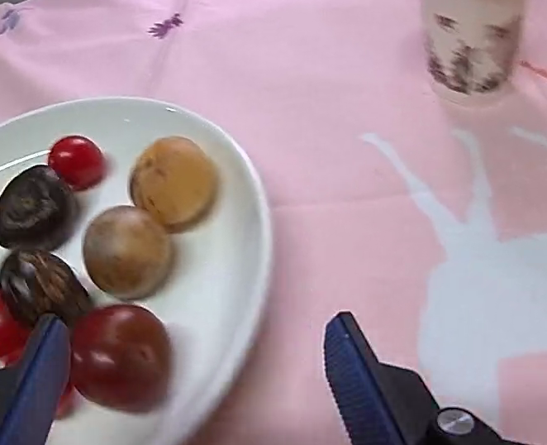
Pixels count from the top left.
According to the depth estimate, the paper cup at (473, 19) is 0.23m from the camera.
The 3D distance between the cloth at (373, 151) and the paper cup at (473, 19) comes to 0.09m.
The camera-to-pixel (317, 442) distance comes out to 0.17m.
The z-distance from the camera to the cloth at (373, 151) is 0.27m.
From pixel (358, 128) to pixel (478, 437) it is 0.22m.
